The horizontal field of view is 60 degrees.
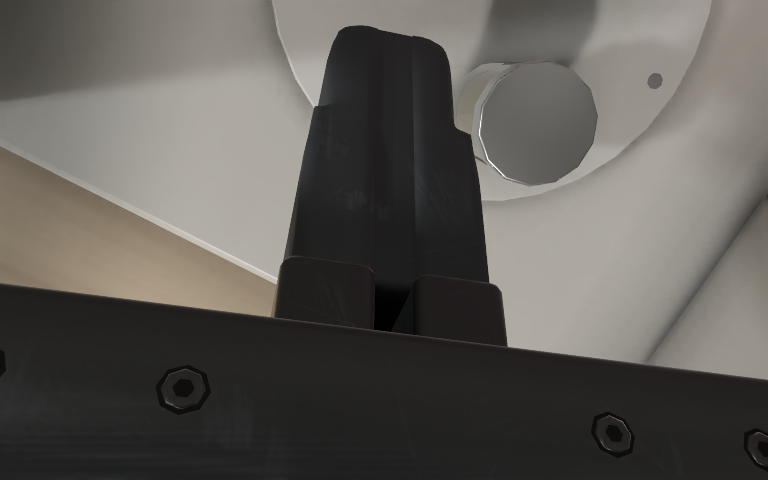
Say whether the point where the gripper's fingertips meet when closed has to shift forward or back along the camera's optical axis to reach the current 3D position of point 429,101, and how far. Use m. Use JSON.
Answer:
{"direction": "back", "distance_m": 0.025}

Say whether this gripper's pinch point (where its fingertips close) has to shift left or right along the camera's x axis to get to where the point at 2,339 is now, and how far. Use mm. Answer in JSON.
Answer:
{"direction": "left", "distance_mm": 32}

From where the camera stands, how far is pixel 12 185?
274 millimetres

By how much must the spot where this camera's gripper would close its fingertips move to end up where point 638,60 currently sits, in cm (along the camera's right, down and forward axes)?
(9.6, -4.1, 11.7)

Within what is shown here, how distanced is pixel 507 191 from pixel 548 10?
6.6cm

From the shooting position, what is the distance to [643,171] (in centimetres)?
26.7

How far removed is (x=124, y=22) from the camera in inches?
8.97

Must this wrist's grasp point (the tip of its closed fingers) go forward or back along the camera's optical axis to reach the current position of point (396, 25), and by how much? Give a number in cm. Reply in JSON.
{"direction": "forward", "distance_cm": 10.2}

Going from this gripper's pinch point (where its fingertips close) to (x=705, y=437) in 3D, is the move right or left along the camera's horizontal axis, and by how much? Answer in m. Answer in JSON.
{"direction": "right", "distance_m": 0.037}

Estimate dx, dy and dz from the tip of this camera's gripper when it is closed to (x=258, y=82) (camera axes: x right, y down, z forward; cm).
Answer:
(-4.2, -3.1, 11.0)

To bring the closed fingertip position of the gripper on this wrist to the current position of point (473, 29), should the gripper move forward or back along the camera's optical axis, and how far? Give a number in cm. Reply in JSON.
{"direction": "forward", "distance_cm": 10.6}

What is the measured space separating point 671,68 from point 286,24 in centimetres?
14.1

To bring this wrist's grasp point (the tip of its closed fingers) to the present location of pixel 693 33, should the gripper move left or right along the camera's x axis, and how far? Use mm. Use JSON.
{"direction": "right", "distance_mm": 116}

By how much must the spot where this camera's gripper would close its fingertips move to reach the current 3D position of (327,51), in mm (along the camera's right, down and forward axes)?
(-17, -40, 101)

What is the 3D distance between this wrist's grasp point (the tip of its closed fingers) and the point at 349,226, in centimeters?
4.9

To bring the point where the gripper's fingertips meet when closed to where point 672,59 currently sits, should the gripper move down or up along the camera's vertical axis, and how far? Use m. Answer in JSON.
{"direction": "up", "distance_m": 0.042}

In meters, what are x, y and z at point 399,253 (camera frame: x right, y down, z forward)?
(0.002, 0.002, 0.086)

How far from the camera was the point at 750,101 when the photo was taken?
265mm

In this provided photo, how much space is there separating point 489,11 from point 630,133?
2.81 inches

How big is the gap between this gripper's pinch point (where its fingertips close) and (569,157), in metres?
0.097
